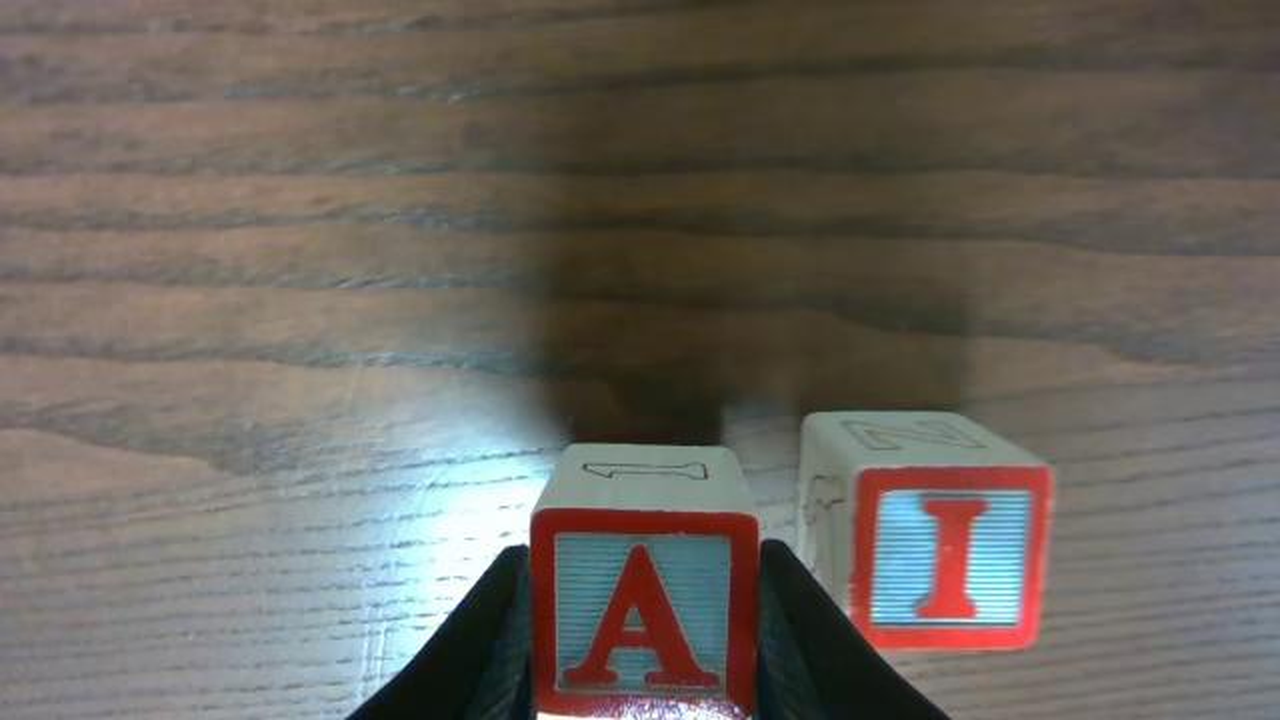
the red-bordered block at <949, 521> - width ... 29 millimeters
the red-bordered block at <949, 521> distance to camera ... 95 millimeters
